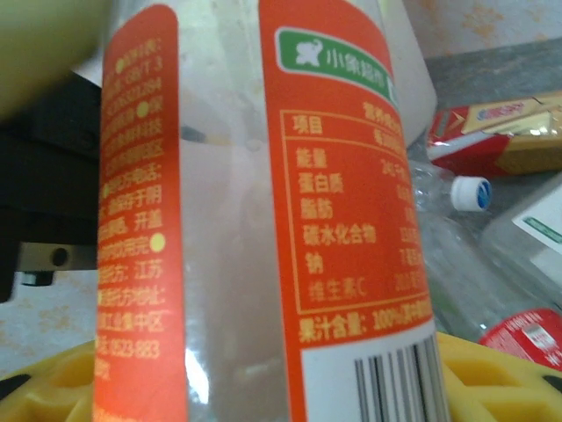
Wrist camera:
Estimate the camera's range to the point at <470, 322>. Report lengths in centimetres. 22.0 cm
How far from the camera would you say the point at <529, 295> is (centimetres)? 21.6 cm
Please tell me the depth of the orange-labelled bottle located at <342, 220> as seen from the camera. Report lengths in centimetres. 4.8 cm
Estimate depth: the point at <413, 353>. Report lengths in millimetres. 48 mm
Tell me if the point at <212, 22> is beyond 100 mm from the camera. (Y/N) N
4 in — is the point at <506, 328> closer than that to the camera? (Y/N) N
